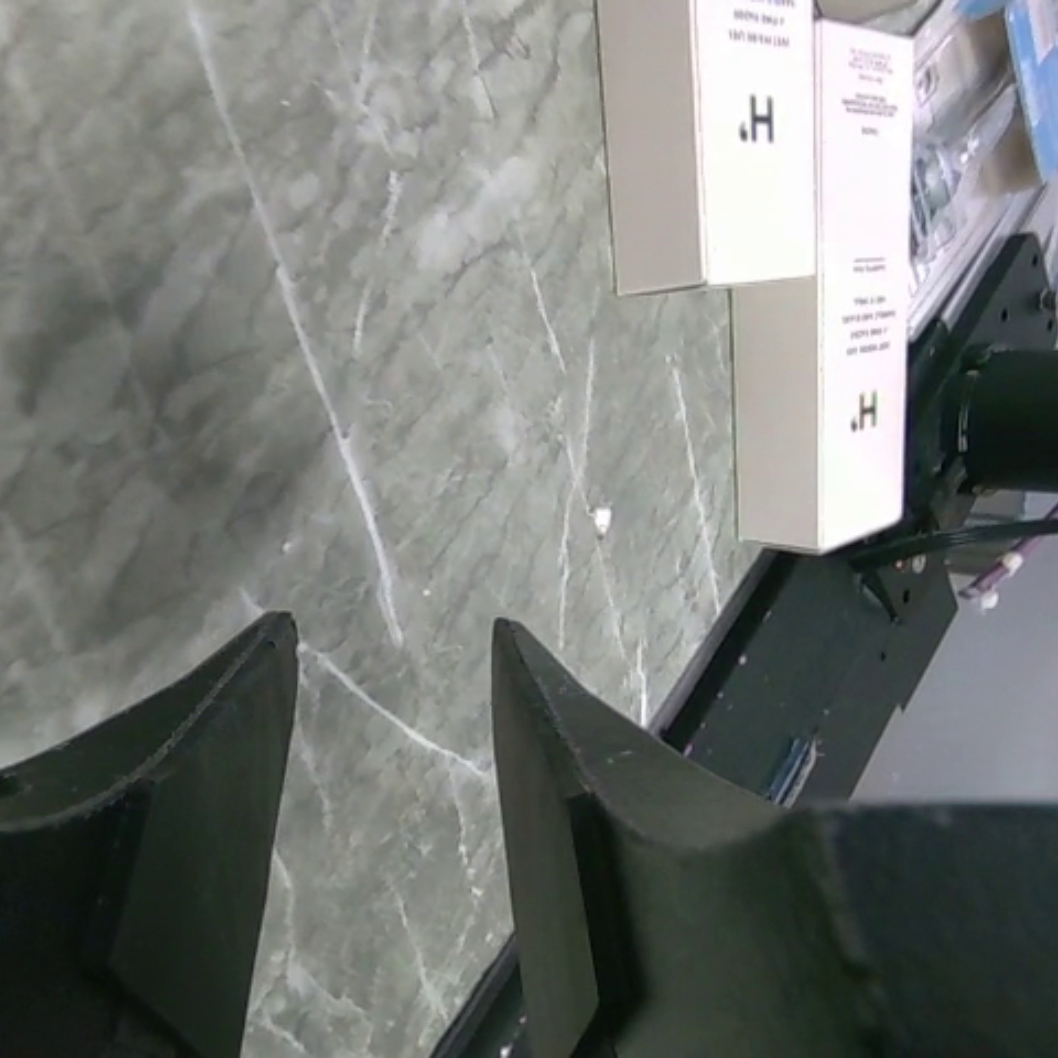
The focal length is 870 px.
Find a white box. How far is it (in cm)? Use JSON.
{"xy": [706, 78], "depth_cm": 22.7}
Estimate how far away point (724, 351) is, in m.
0.298
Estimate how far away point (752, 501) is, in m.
0.307
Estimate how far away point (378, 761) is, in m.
0.232
